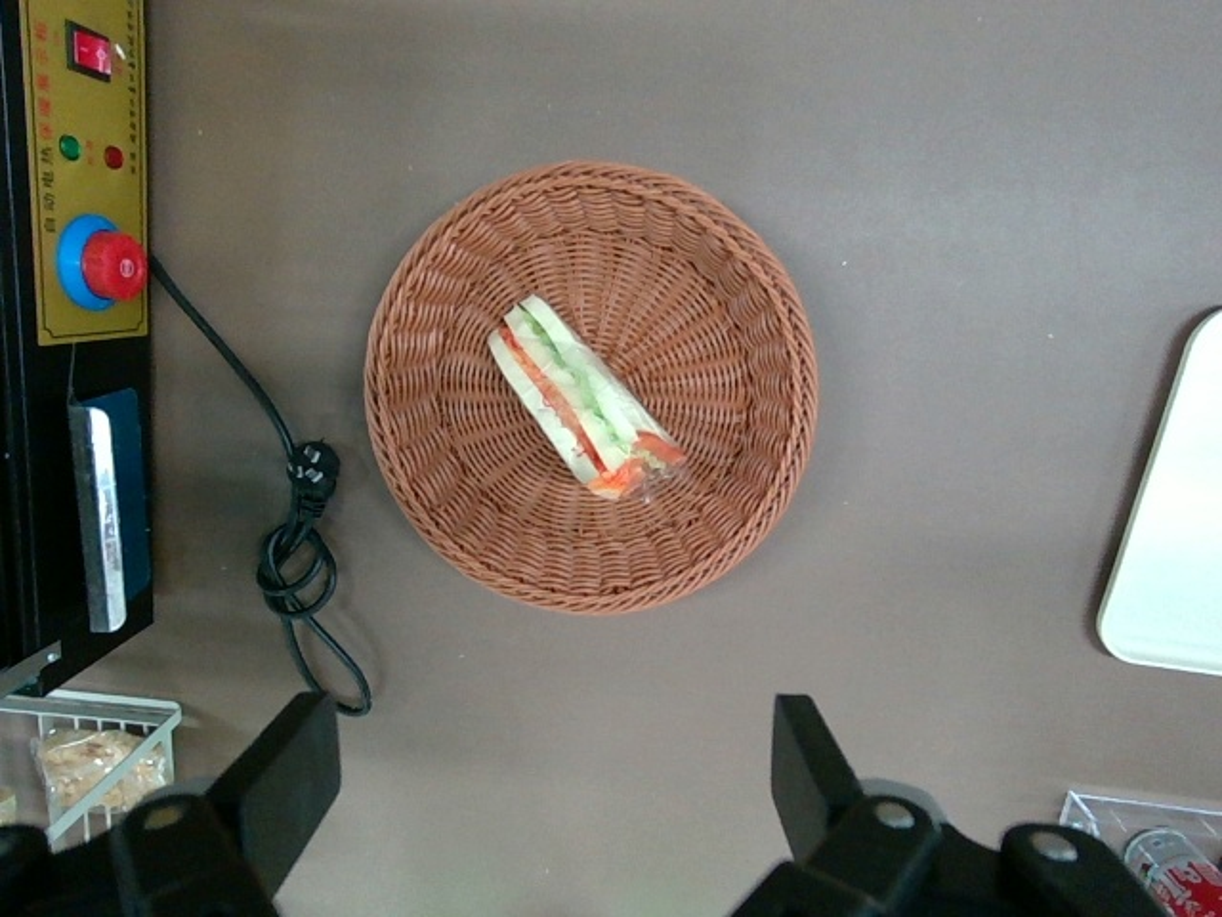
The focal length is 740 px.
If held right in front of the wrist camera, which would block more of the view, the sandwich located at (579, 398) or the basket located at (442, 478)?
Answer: the basket
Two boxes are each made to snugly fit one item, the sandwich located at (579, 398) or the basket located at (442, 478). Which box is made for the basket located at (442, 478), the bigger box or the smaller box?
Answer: the bigger box
